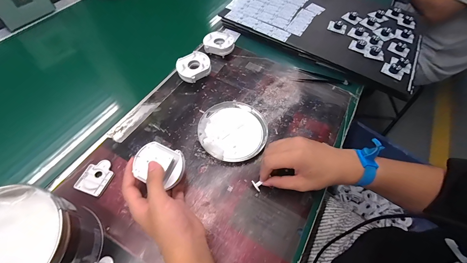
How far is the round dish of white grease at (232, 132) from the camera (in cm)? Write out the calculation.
Edges: (197, 131), (268, 131)
Physical size ≈ 13.5 cm
Apparent size = 268 - 197 = 71 px
Focal length ≈ 220 px
Depth = focal length × physical size / apparent size = 220 × 13.5 / 71 = 41.8 cm
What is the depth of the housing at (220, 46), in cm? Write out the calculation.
Edges: (203, 44), (234, 44)
Physical size ≈ 7.5 cm
Apparent size = 234 - 203 = 31 px
Depth = focal length × physical size / apparent size = 220 × 7.5 / 31 = 53.2 cm
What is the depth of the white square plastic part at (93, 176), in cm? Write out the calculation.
Edges: (108, 160), (85, 193)
Physical size ≈ 6.5 cm
Apparent size = √((108 - 85)² + (193 - 160)²) = 40 px
Depth = focal length × physical size / apparent size = 220 × 6.5 / 40 = 35.8 cm
